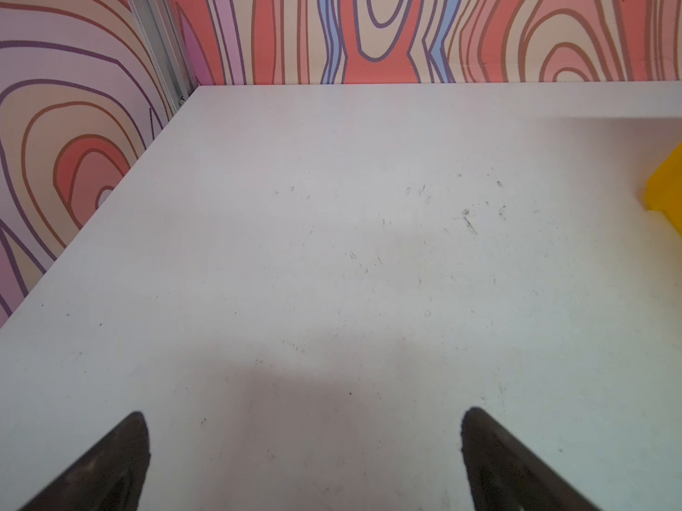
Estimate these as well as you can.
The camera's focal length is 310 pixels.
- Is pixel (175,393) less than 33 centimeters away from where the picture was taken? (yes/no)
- yes
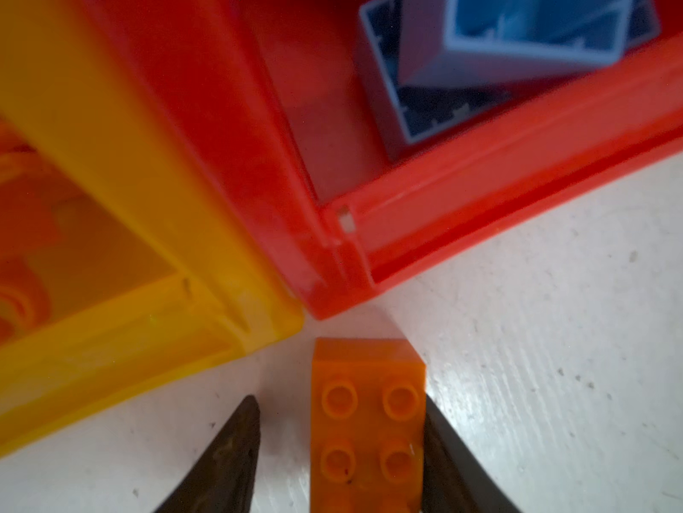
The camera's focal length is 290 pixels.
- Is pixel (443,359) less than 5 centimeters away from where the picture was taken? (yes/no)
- no
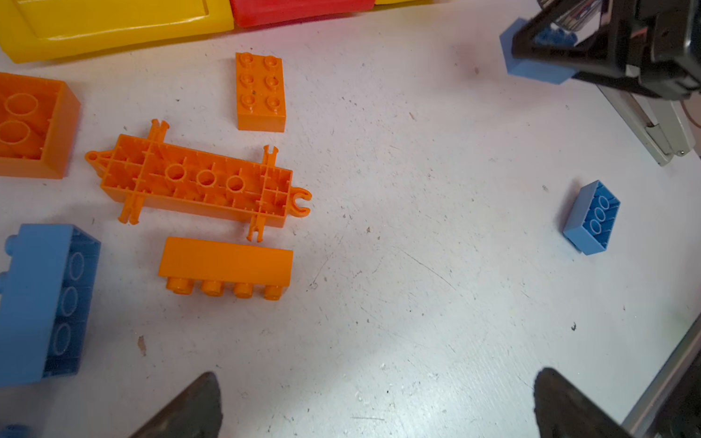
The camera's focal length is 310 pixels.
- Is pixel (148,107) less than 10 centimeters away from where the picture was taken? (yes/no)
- no
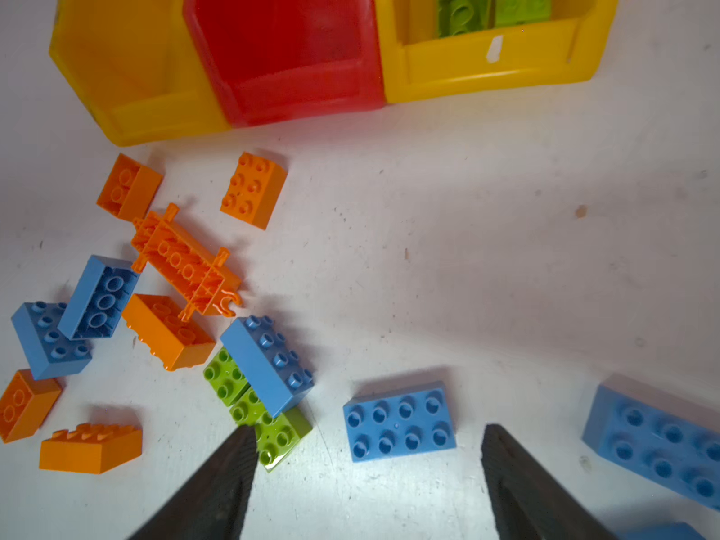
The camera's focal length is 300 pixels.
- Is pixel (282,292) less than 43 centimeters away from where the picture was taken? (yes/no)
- yes
